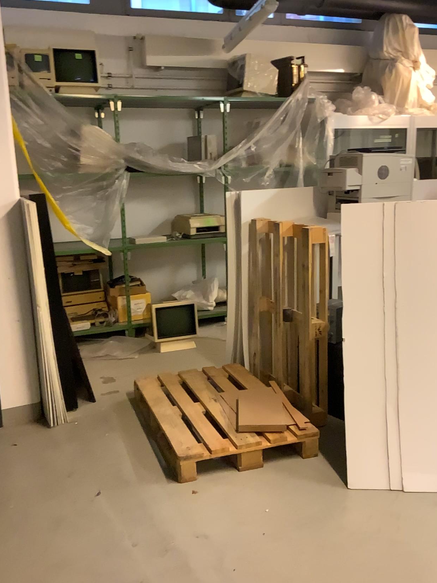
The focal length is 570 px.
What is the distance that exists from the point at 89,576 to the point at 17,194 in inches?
84.2

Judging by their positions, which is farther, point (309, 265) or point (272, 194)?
point (272, 194)

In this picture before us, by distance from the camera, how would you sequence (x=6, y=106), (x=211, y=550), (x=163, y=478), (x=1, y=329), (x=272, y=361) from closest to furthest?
(x=211, y=550)
(x=163, y=478)
(x=6, y=106)
(x=1, y=329)
(x=272, y=361)

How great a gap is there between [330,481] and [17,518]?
150cm

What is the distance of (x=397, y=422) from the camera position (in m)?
2.79

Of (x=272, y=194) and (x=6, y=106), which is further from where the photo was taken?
(x=272, y=194)

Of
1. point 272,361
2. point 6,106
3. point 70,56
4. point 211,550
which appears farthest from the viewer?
point 70,56

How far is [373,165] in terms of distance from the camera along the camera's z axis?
379 cm

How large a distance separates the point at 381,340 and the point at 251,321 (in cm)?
146

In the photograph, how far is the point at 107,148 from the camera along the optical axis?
4.92m

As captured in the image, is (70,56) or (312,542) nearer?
(312,542)

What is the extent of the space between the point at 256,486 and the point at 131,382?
157cm

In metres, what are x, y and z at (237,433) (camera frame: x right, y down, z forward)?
(0.10, 0.77, 3.05)

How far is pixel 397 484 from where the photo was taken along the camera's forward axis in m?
2.73

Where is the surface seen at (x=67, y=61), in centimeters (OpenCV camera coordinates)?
(-127, -194, 475)

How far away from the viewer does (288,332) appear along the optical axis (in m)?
3.74

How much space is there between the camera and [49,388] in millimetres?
3491

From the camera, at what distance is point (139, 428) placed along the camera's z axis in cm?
345

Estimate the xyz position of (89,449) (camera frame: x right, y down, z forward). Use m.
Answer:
(-0.74, 0.90, 3.20)

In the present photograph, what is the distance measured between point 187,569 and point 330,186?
261 centimetres

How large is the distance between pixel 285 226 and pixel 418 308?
3.57 ft

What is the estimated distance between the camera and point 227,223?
4015 mm

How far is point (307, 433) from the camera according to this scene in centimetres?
309
